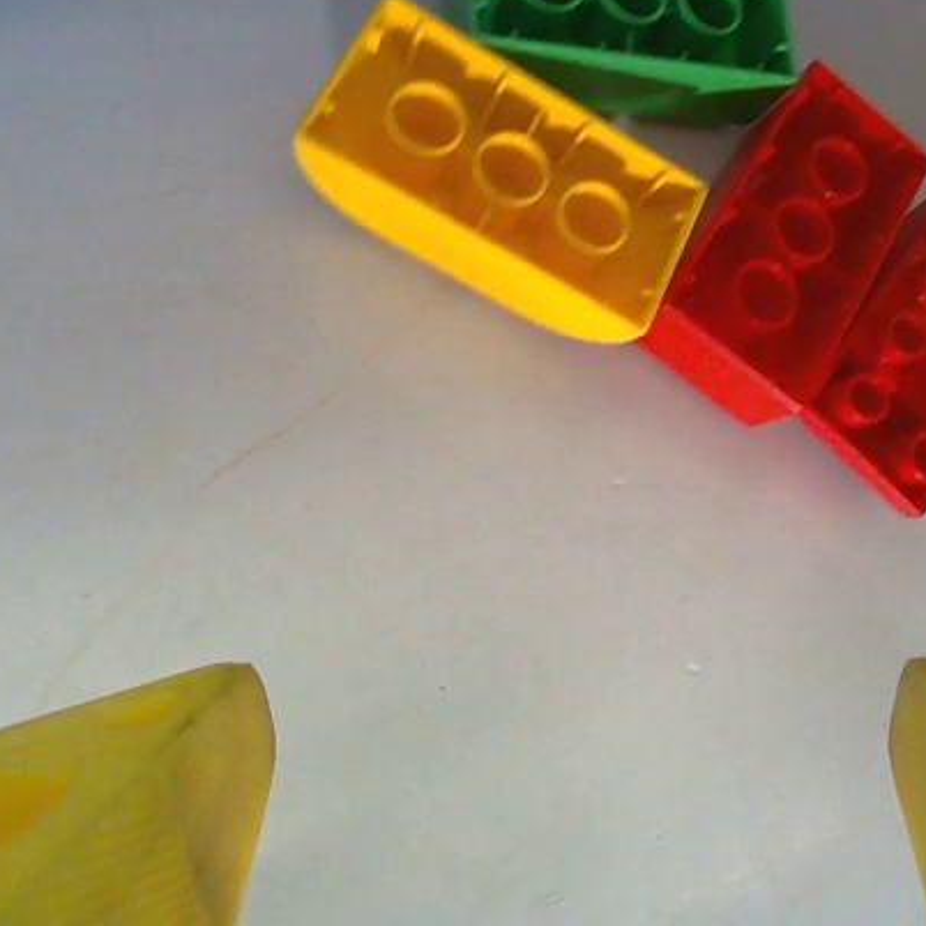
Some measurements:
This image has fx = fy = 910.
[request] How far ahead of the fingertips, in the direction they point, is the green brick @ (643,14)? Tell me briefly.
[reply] 113 millimeters along the approach axis.
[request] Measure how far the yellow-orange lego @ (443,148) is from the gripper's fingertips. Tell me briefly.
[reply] Close to 91 millimeters.
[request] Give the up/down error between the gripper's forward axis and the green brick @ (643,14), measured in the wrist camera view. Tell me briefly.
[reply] 59 millimeters up relative to the gripper axis.
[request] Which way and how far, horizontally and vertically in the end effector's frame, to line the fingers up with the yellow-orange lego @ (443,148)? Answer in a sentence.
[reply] Move the gripper 22 millimeters left and 41 millimeters up.
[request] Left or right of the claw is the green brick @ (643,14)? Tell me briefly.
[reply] Looks like right.
